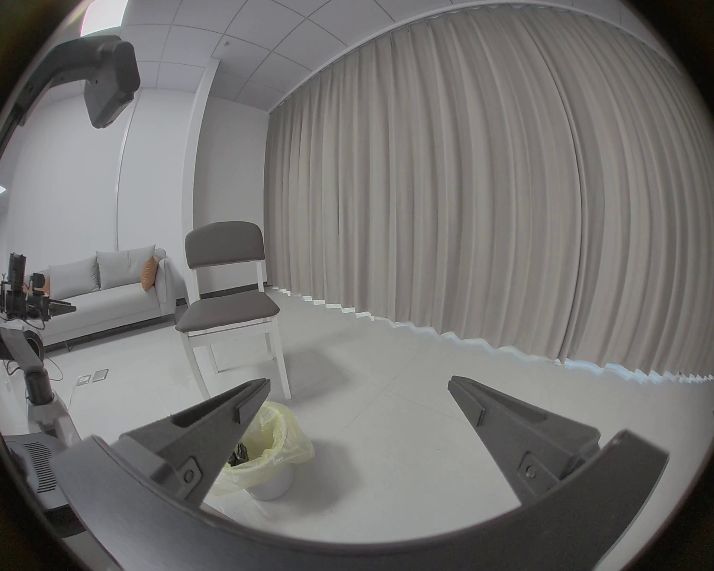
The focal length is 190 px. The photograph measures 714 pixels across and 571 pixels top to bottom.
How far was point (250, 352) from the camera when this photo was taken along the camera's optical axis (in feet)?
3.676

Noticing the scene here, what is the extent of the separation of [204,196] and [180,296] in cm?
131.9

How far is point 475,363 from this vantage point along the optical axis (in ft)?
3.202

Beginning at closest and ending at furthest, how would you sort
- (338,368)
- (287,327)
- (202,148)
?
(338,368) < (287,327) < (202,148)

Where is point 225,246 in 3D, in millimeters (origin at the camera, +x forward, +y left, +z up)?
(814, 636, 191)

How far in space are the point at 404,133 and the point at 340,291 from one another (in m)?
1.554

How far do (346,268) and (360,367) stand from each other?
1018mm

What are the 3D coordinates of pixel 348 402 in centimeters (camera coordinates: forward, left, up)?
(76.7, 3.6, -51.1)

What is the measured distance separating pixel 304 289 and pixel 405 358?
5.169ft

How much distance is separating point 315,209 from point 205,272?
1698 mm

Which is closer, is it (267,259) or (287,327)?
(287,327)

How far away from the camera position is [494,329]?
1095 millimetres

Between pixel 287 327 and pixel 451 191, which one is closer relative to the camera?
pixel 451 191

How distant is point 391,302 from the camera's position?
1.555 metres

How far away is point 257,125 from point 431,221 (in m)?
3.096

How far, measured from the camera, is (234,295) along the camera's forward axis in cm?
85.3

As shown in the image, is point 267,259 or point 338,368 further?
point 267,259

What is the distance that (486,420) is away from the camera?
60 mm

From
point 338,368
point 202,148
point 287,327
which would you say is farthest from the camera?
point 202,148

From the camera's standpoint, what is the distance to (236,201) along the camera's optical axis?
7.675 ft

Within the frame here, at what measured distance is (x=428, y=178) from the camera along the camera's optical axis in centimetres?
120.0

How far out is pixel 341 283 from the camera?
73.66 inches

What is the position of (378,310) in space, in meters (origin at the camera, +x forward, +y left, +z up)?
(1.683, -0.193, -0.218)
